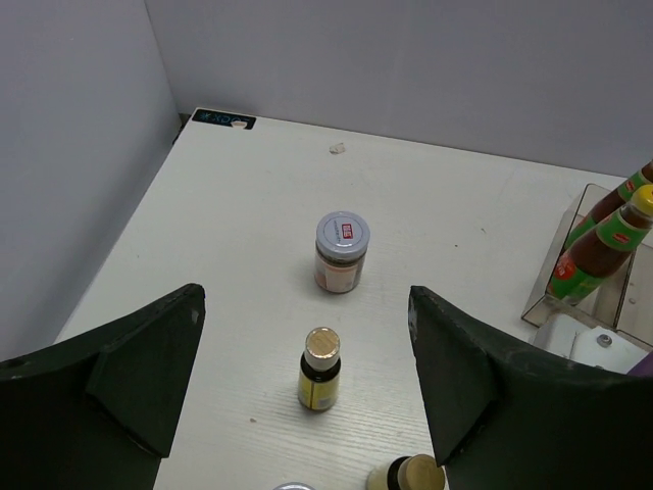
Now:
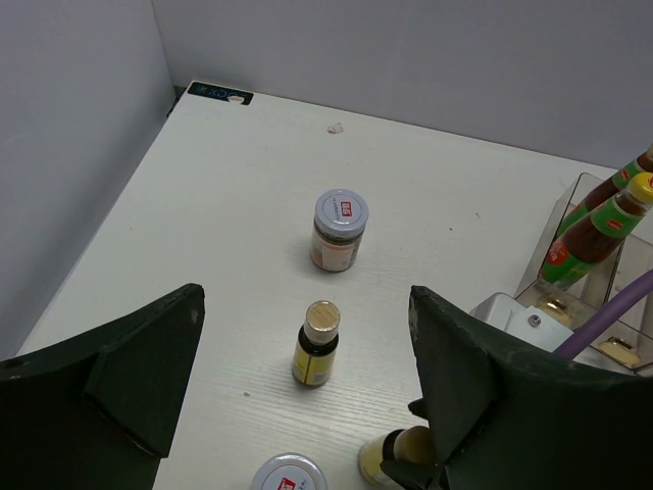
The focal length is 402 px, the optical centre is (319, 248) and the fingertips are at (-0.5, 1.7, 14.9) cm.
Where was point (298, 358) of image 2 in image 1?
[302, 384]
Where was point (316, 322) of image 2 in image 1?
[315, 349]
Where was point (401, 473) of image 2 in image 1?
out of view
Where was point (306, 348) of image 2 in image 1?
[308, 375]
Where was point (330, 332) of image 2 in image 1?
[330, 358]
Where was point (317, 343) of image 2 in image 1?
[319, 370]
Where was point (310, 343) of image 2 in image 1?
[312, 369]
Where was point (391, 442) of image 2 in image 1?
[395, 471]
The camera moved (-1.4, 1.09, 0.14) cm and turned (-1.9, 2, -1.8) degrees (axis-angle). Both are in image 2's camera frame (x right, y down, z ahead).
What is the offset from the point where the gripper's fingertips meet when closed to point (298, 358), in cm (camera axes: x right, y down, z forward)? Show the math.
Same point in image 1: (302, 384)
Lens distortion: small
With the camera's turn undone = (302, 384) rotated by (1.9, -2, 1.8) degrees = (284, 369)
Parallax in x = 284 - 298 = -14 px
Pixels from centre = 284 - 319 = -35 px
Depth = (focal length · move right - pixels from centre · move ahead) / parallax = (402 · (-1.4) - (-35) · 0.14) / (-14) = (-562.8 - (-4.9)) / (-14) = -557.9 / (-14) = 39.9 cm
Right of the camera = (x - centre x) · depth / focal length = (298 - 319) · 39.9 / 402 = -2.1 cm
Down from the camera = (y - centre y) · depth / focal length = (358 - 248) · 39.9 / 402 = 10.9 cm
From the fingertips = (right, down, depth) - fingertips = (-2.1, 10.9, 39.9) - (-0.5, 1.7, 14.9) = (-1.6, 9.2, 25.0) cm
Would closing now pinch that exact spot? no
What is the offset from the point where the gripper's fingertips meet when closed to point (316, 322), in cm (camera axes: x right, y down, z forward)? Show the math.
Same point in image 1: (315, 349)
Lens distortion: small
With the camera's turn undone = (315, 349) rotated by (1.9, -2, 1.8) degrees = (298, 335)
Parallax in x = 298 - 316 = -18 px
Pixels from centre = 298 - 319 = -21 px
Depth = (focal length · move right - pixels from centre · move ahead) / parallax = (402 · (-1.4) - (-21) · 0.14) / (-18) = (-562.8 - (-2.94)) / (-18) = -559.86 / (-18) = 31.1 cm
Right of the camera = (x - centre x) · depth / focal length = (316 - 319) · 31.1 / 402 = -0.2 cm
Down from the camera = (y - centre y) · depth / focal length = (322 - 248) · 31.1 / 402 = 5.7 cm
From the fingertips = (right, down, depth) - fingertips = (-0.2, 5.7, 31.1) - (-0.5, 1.7, 14.9) = (0.3, 4.0, 16.2) cm
Would closing now pinch that exact spot? no
